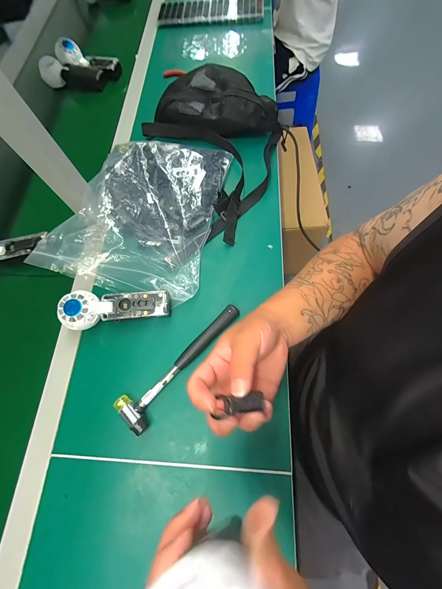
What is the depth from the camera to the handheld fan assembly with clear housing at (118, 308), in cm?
40.7
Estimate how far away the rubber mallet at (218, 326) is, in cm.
38.4
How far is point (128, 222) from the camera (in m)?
0.410
